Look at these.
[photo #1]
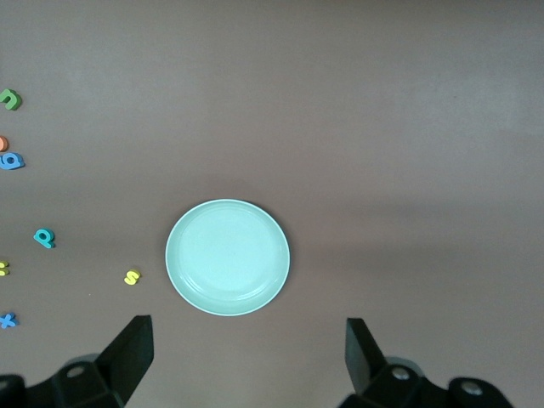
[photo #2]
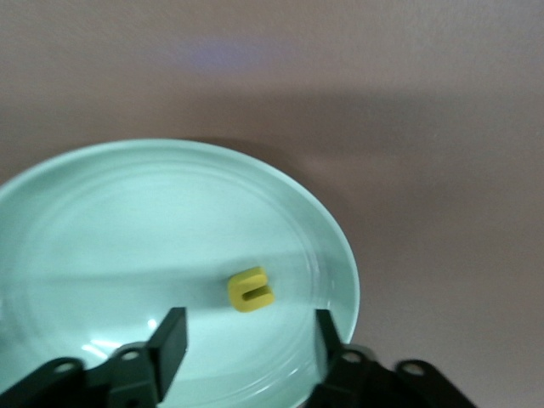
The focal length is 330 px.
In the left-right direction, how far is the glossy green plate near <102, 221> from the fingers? Left 0.073 meters
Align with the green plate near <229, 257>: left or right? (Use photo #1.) Left
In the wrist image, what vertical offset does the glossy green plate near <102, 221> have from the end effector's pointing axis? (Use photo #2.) Up 0.052 meters
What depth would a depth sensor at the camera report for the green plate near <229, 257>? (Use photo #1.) 0.544 meters
